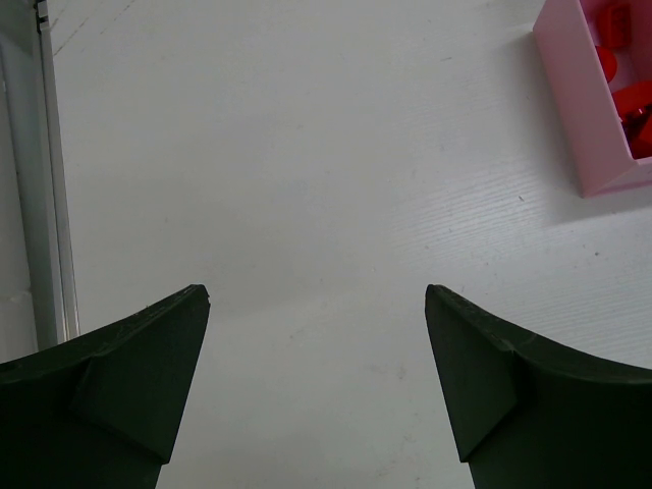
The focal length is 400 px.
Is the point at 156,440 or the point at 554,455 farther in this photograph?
the point at 156,440

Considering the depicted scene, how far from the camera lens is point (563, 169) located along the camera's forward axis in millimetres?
336

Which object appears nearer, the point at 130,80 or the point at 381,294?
the point at 381,294

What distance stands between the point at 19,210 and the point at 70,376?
509 mm

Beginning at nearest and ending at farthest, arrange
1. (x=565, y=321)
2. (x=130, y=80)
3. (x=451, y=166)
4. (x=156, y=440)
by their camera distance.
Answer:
(x=156, y=440)
(x=565, y=321)
(x=451, y=166)
(x=130, y=80)

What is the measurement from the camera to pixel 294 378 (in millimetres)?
335

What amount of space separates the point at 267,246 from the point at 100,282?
0.166 m

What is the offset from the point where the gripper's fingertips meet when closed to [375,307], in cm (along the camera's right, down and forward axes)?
(4.5, 3.2, 18.7)

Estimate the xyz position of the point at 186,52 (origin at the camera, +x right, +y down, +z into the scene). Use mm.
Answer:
(-147, -205, 410)

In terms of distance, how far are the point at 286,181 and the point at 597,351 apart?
0.292 metres

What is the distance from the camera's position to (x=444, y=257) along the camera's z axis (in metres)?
0.336

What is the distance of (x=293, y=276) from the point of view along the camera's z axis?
1.151 feet

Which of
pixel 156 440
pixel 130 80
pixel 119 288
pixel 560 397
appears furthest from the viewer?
pixel 130 80

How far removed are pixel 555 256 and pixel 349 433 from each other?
22.1cm

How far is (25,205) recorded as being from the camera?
465 millimetres

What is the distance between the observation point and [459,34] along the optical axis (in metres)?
0.371

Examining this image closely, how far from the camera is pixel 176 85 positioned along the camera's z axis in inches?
15.91

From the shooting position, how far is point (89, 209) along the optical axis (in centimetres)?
39.2

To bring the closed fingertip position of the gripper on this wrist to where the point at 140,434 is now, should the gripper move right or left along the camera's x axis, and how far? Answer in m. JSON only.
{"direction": "left", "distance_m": 0.041}

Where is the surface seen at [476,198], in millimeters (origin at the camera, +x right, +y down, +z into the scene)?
(126, -45, 342)

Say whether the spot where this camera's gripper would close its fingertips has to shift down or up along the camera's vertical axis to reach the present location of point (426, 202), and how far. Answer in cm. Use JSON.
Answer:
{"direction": "up", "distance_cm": 5.8}

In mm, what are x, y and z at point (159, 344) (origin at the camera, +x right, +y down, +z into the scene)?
(-47, 26, 110)

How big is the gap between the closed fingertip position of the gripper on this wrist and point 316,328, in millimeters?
197

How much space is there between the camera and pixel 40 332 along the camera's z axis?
0.434 metres

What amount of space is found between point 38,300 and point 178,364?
0.424 metres

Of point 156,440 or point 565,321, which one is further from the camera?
point 565,321

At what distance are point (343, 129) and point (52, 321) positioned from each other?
1.226 feet
